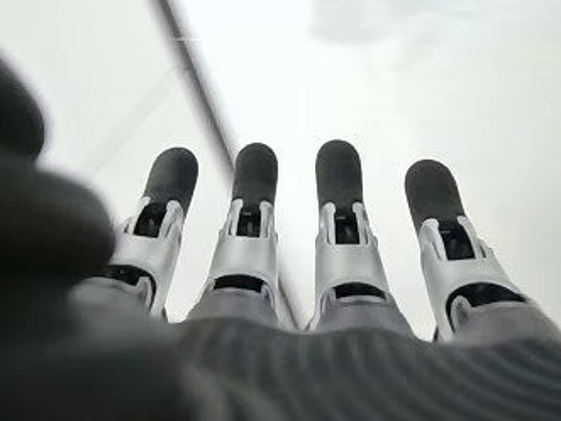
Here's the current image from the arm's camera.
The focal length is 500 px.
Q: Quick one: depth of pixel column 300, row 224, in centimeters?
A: about 83.9cm
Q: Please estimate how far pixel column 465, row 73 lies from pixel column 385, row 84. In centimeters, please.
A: about 9.4cm
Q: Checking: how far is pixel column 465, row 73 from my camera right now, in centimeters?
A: about 60.4cm
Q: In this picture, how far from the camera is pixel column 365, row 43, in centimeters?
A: about 60.9cm
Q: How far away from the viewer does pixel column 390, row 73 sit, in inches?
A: about 24.8in
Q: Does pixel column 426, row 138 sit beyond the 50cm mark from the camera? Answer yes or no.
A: yes
